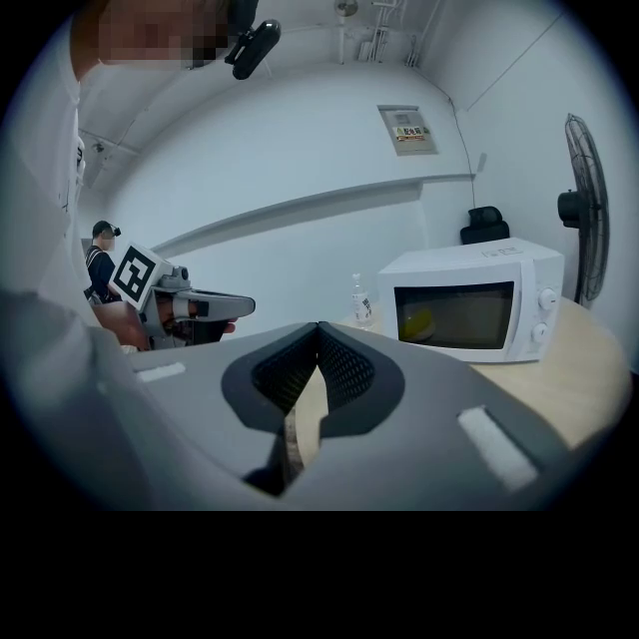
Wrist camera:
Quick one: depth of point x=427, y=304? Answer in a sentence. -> The range from the camera to point x=427, y=304 is 297 millimetres.
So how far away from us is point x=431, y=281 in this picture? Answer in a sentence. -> Judging by eye, point x=431, y=281 is 281 millimetres from the camera.
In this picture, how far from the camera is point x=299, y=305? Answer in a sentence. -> The estimated depth of point x=299, y=305 from the camera is 1254 millimetres.
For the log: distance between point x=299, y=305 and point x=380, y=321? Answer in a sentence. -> Point x=380, y=321 lies at a distance from point x=299, y=305 of about 839 millimetres.
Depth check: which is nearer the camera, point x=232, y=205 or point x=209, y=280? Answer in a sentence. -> Between point x=209, y=280 and point x=232, y=205, the nearer to the camera turns out to be point x=232, y=205.
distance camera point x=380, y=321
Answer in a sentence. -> The photo places point x=380, y=321 at a depth of 562 millimetres.
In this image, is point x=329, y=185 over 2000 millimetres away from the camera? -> No
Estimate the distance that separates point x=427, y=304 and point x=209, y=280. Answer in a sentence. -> The direct distance between point x=427, y=304 and point x=209, y=280 works out to 1709 millimetres.
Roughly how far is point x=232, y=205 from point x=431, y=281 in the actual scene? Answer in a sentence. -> The real-world distance between point x=232, y=205 and point x=431, y=281 is approximately 1340 millimetres.
